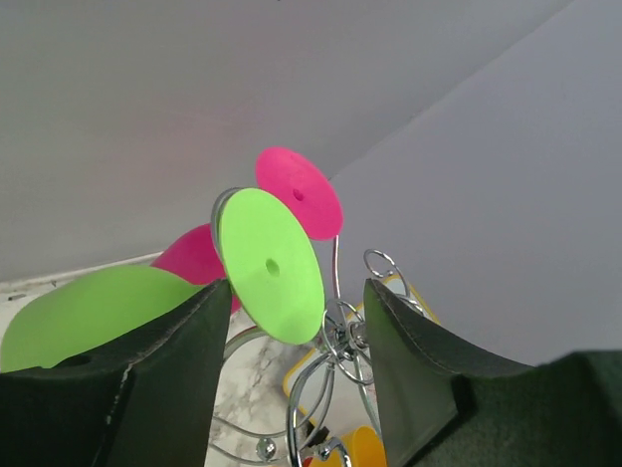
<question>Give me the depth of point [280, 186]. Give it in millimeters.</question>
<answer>255mm</answer>
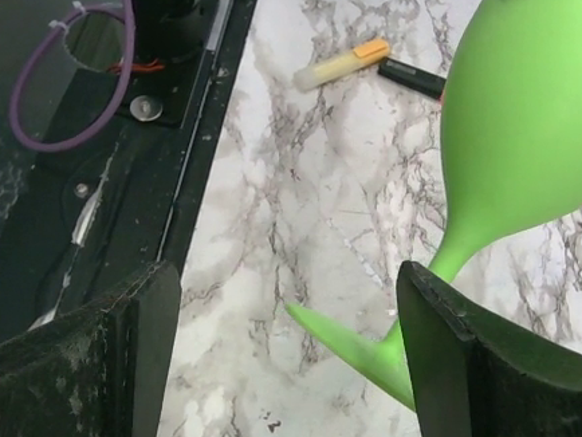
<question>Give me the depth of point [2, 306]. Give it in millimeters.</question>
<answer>399mm</answer>
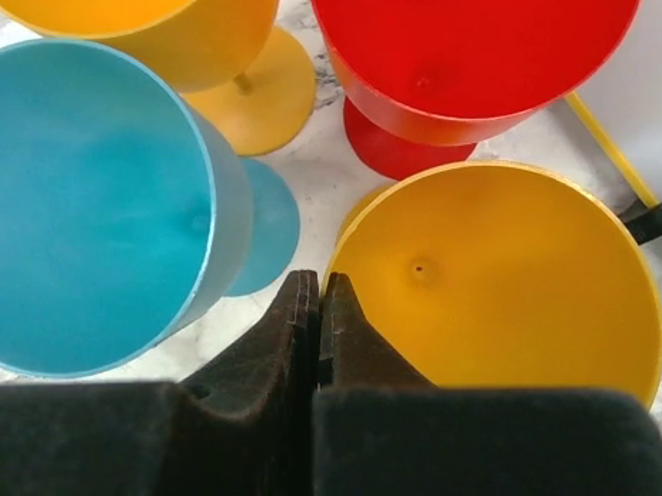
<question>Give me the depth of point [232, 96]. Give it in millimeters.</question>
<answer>301mm</answer>
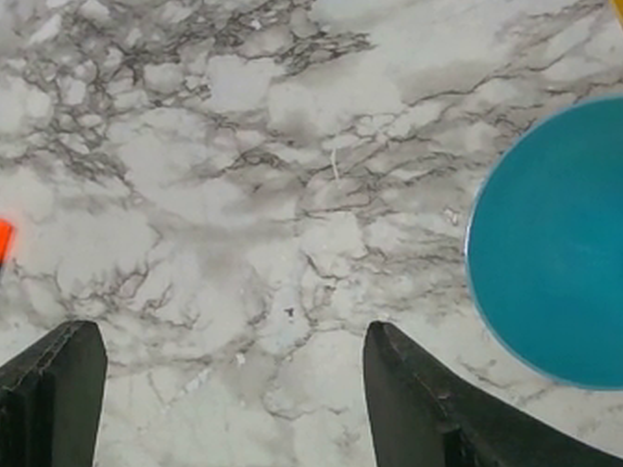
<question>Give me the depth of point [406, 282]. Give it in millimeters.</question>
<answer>416mm</answer>
